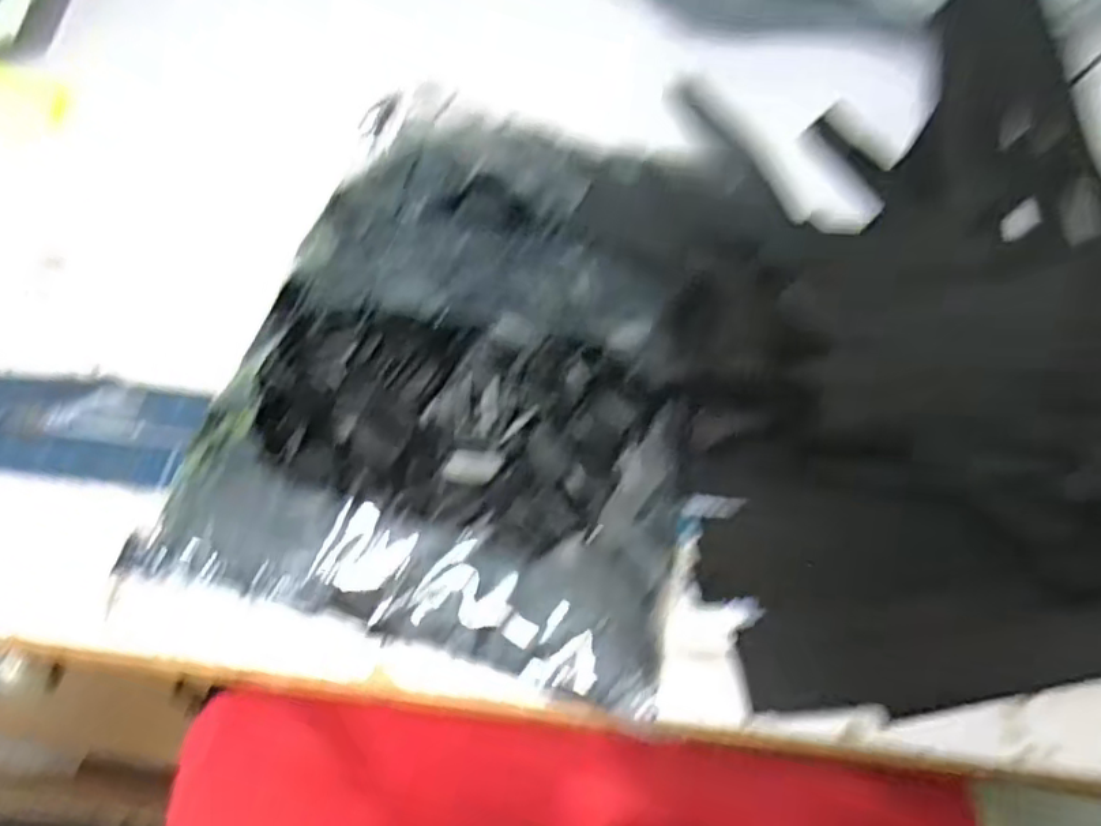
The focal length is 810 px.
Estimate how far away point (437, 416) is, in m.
0.443
